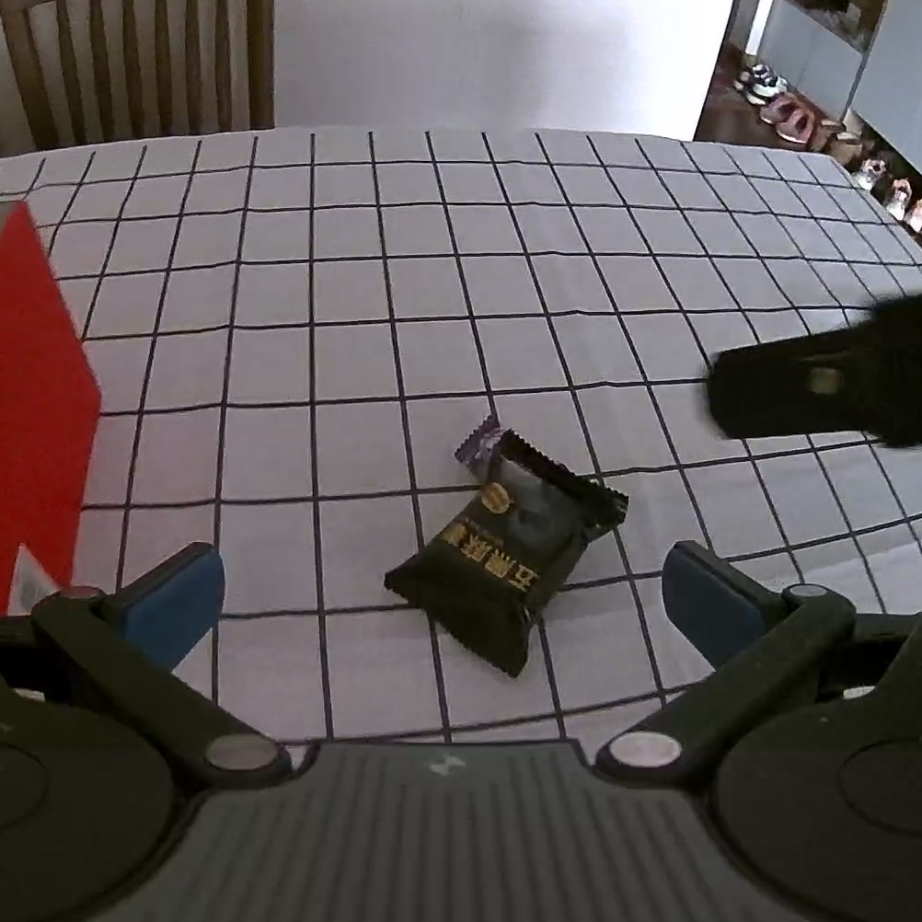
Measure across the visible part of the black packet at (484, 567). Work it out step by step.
True size ~ 7.1 cm
Edges: (443, 628), (556, 462)
Size in pixels = sqrt((556 - 443)**2 + (628 - 462)**2) = 201 px
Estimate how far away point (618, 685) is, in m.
0.22
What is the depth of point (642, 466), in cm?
27.9
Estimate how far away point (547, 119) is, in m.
1.14
